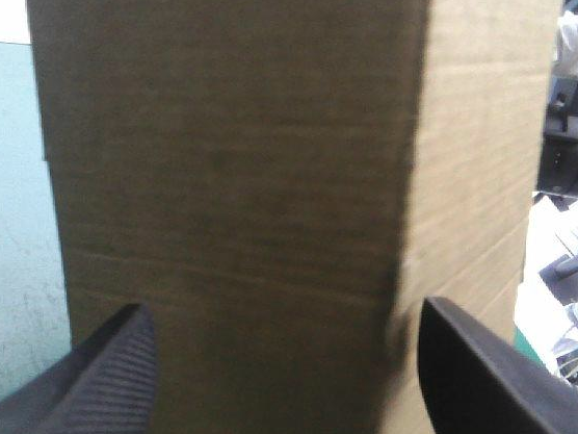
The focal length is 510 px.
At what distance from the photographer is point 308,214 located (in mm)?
116

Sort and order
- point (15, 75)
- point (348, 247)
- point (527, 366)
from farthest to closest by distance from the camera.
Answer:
point (15, 75) → point (348, 247) → point (527, 366)

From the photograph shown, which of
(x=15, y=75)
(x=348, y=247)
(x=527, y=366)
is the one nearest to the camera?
(x=527, y=366)

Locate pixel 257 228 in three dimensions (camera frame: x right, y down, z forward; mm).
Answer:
(-8, 3, 123)

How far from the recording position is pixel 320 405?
129mm

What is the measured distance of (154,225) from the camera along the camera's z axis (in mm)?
135

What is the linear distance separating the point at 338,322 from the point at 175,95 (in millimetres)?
66

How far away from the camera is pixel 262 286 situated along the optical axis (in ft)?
0.41

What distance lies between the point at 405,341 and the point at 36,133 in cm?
52.5

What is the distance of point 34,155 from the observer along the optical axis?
52.7cm

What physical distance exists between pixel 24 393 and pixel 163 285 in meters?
0.06

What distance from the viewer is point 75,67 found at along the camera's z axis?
132 millimetres

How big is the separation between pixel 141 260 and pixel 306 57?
71 mm

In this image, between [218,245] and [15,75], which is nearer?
[218,245]

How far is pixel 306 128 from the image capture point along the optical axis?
111mm

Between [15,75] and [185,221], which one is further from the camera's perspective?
[15,75]

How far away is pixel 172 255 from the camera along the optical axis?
13.5 centimetres

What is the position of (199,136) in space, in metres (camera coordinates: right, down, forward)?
(-0.022, -0.019, 0.122)

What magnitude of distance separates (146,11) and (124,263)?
0.218ft

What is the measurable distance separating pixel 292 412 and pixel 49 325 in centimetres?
37.4

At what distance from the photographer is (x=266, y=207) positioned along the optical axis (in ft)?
0.39

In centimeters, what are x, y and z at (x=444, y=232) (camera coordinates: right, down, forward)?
(3.9, 0.4, 12.9)
